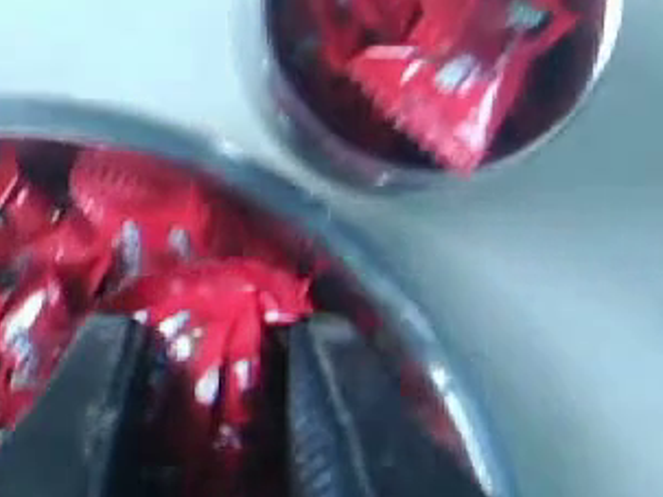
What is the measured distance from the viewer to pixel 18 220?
24.8cm

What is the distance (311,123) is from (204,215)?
2.02 inches

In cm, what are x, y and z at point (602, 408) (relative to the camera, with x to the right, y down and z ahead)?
(6.5, 3.8, 28.1)

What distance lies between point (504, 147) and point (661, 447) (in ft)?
0.387

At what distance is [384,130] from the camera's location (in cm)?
20.3

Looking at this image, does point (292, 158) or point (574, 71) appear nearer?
point (574, 71)

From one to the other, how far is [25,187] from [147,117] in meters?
0.039

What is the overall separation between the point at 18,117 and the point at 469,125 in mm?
99

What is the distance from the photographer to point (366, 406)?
3.84 inches

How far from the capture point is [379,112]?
202 mm

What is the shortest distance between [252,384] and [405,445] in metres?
0.024

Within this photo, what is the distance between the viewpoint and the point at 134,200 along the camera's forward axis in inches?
9.70

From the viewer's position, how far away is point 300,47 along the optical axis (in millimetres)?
200

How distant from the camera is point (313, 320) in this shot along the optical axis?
0.116 m

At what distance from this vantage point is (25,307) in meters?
0.247

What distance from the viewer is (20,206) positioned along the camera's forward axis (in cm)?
24.8

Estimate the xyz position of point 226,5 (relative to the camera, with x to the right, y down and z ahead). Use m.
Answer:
(-0.026, -0.061, 0.267)

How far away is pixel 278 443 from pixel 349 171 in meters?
0.109

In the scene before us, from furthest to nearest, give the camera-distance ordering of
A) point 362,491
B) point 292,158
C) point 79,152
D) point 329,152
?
1. point 292,158
2. point 79,152
3. point 329,152
4. point 362,491

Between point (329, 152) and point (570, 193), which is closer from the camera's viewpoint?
point (329, 152)

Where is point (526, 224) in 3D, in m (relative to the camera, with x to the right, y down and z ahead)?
(0.048, -0.006, 0.276)

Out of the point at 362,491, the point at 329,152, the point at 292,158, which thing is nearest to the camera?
the point at 362,491

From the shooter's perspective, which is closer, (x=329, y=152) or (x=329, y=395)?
(x=329, y=395)
